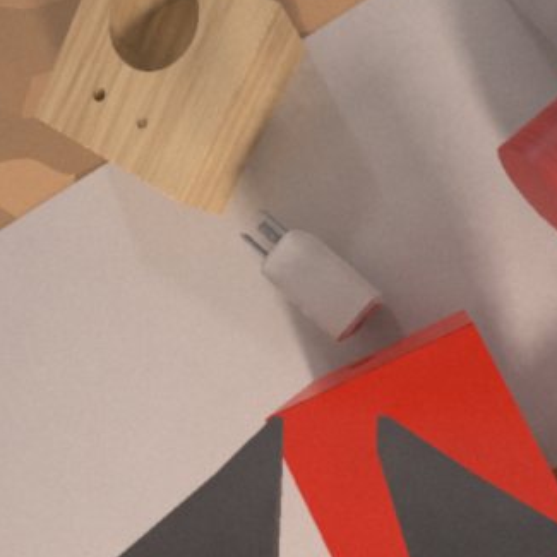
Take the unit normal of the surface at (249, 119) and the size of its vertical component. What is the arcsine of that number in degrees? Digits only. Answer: 0
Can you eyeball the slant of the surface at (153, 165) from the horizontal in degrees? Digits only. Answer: 0
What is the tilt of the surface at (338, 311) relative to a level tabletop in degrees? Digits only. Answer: 0
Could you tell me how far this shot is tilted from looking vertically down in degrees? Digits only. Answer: 18
